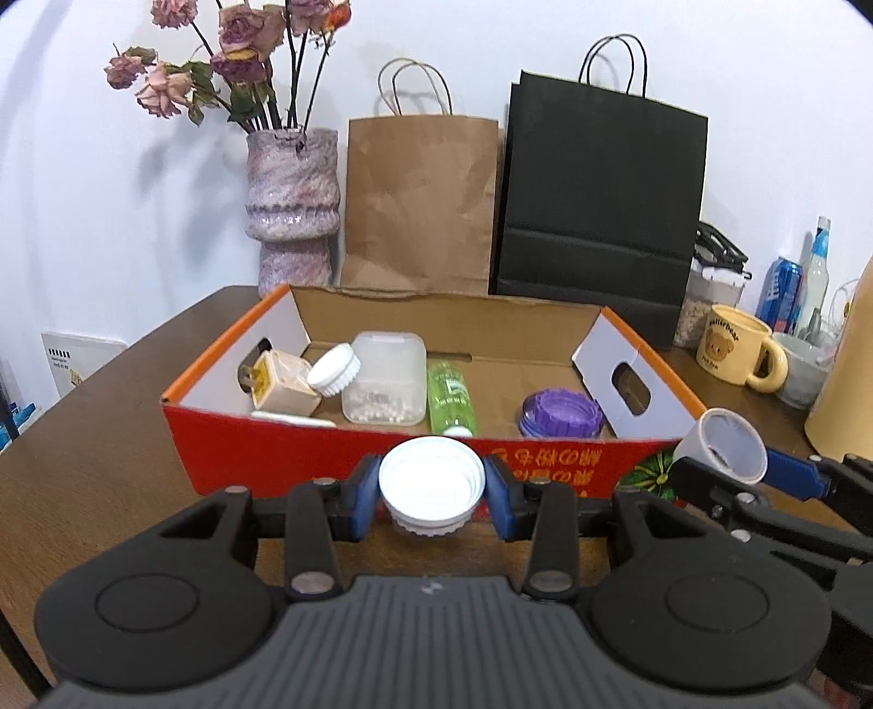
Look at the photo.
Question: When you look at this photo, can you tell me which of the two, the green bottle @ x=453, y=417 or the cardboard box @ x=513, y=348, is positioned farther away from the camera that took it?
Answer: the cardboard box

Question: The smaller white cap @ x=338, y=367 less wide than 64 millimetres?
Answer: yes

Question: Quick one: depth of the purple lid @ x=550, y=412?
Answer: 301 millimetres

